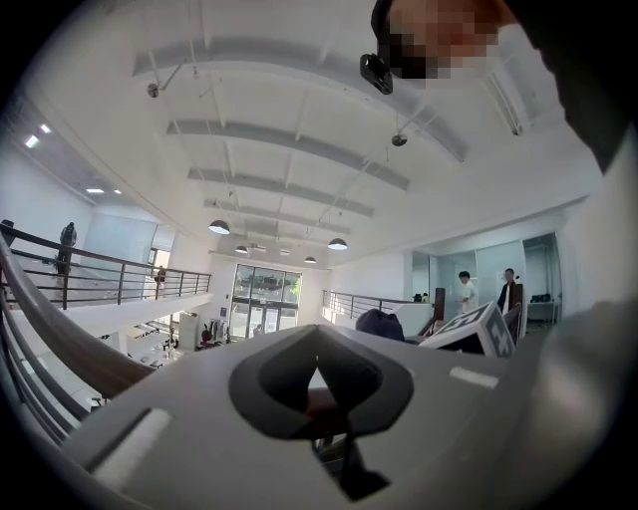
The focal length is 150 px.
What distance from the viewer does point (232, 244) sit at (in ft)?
16.62

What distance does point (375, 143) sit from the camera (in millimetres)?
1834

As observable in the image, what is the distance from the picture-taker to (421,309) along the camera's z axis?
5.744 feet

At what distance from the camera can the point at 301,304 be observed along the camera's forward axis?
18.491ft

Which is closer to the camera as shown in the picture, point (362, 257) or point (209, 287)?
point (362, 257)

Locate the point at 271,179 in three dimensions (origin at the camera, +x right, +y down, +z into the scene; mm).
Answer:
(-937, -1547, 2866)

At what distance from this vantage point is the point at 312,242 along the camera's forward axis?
5.32m

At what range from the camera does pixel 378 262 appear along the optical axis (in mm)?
3342

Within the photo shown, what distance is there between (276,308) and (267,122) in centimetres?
558.6

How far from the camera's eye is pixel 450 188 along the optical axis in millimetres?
1708

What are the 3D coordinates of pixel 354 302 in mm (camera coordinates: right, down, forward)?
(1027, 1323, 3978)

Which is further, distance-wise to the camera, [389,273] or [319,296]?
[319,296]

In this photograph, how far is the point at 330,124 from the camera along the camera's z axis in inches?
64.17

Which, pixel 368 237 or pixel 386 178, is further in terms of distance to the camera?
pixel 368 237

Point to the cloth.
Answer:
[378,323]

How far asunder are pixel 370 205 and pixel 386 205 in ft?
1.27

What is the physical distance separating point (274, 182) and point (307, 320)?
4923 mm

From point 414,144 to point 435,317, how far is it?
2500 millimetres
